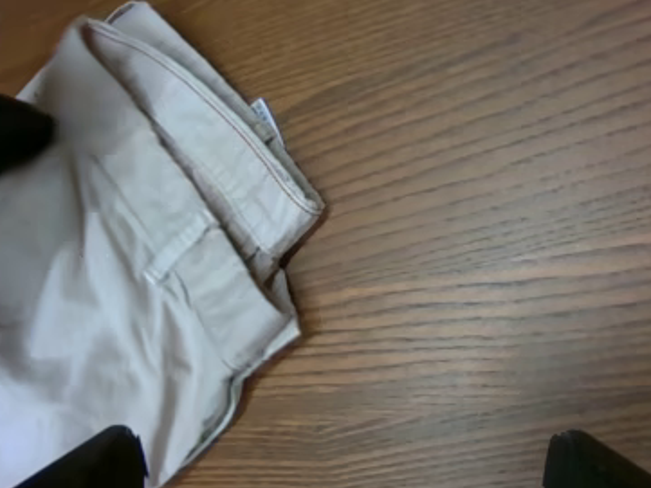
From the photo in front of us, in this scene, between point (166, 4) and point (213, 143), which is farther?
point (166, 4)

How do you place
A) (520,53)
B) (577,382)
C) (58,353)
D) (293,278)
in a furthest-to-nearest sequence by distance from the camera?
(58,353)
(293,278)
(520,53)
(577,382)

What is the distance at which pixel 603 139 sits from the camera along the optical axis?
0.947 feet

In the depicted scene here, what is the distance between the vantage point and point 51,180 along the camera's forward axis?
383mm

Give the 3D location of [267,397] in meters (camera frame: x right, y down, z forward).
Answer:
(-0.033, 0.089, 0.342)

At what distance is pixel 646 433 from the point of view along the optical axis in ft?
0.878

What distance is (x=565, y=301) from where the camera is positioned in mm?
287

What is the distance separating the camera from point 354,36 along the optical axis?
346 millimetres

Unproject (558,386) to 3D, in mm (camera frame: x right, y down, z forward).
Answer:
(115, 70, 284)

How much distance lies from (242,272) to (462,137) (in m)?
0.142

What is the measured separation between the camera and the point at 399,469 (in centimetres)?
30.9

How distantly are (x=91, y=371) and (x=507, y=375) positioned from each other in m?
0.254

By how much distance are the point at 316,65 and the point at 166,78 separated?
0.092 m

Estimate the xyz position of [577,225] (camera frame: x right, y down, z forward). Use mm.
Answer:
(127, -9, 289)

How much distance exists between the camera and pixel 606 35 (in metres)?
0.293

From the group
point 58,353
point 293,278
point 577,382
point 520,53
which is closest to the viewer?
point 577,382

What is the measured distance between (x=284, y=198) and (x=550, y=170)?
14.4cm

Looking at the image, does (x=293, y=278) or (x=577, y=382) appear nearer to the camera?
(x=577, y=382)

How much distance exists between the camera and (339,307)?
0.332 m

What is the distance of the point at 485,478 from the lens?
0.960 ft

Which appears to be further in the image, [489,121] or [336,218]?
[336,218]

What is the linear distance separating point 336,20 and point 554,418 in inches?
10.01

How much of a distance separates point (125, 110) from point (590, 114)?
10.50 inches
